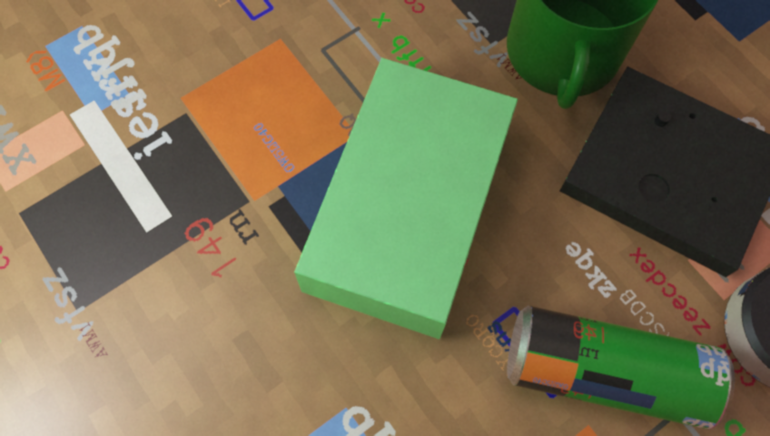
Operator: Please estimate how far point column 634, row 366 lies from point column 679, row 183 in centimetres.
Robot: 15.4
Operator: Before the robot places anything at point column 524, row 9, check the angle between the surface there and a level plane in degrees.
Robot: 90
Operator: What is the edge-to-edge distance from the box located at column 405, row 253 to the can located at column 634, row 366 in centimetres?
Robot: 4.5
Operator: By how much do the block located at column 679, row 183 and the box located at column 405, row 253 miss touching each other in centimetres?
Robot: 5.1
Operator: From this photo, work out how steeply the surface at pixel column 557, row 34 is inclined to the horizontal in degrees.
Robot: 90
